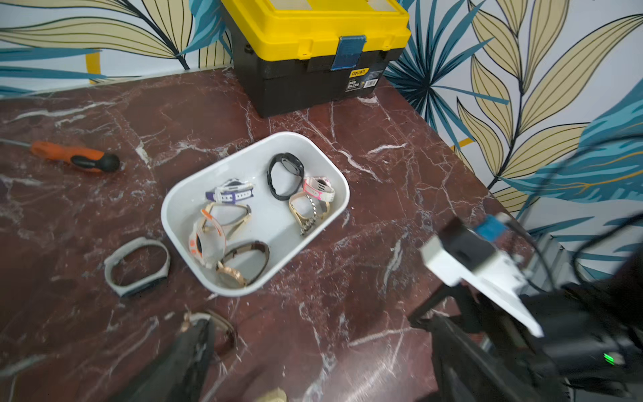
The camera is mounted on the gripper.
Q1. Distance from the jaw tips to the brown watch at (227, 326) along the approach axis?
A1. 12.2 cm ahead.

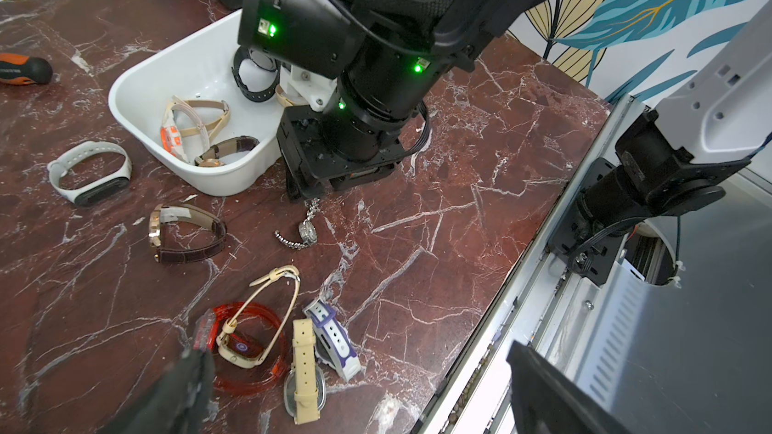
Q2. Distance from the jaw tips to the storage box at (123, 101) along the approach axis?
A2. 25.2 cm ahead.

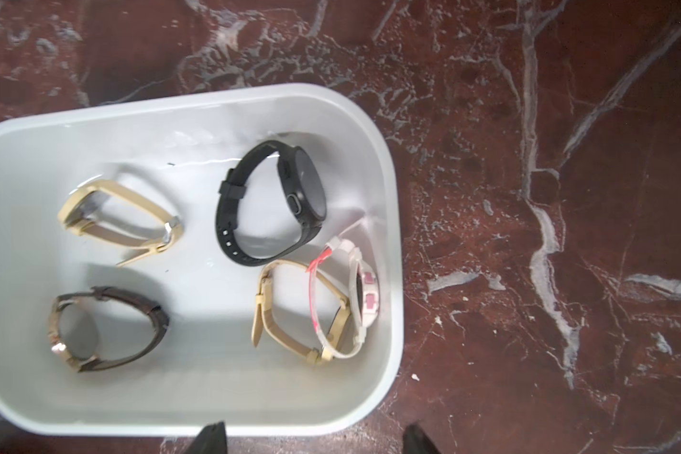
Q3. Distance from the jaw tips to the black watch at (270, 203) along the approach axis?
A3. 15.1 cm ahead.

